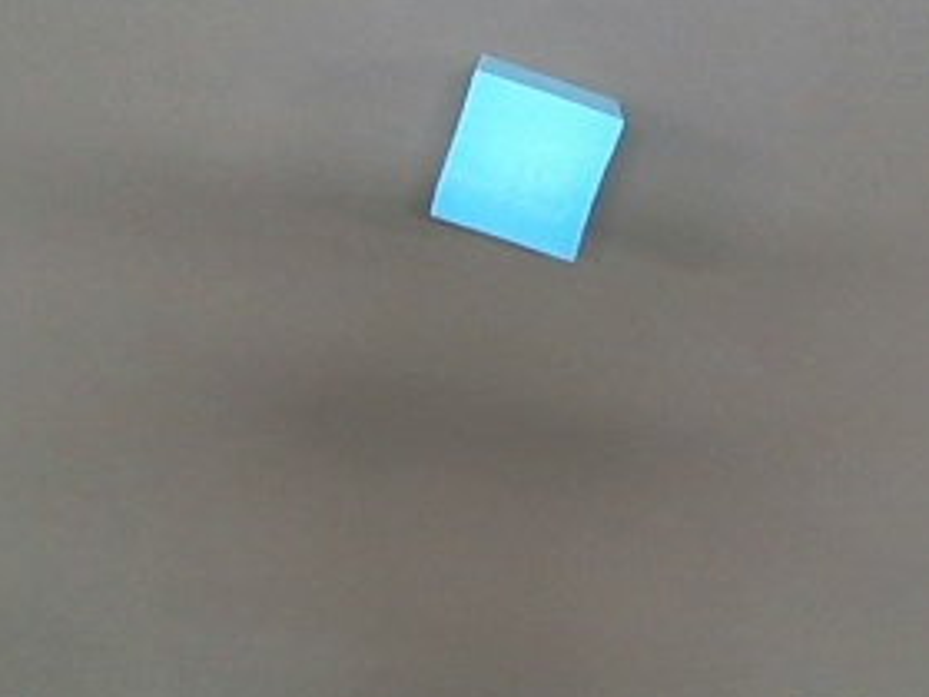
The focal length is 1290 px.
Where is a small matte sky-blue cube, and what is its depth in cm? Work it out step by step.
Pixel: (532, 151)
Opposite edges: (503, 237), (555, 79)
Apparent span = √((555 - 503)² + (237 - 79)²) = 166 px
Physical span ≈ 6.6 cm
Depth = focal length × physical span / apparent span = 1290 × 6.6 / 166 = 51.3 cm
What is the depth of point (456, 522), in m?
0.602
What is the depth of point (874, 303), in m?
0.570
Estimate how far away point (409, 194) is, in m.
0.561
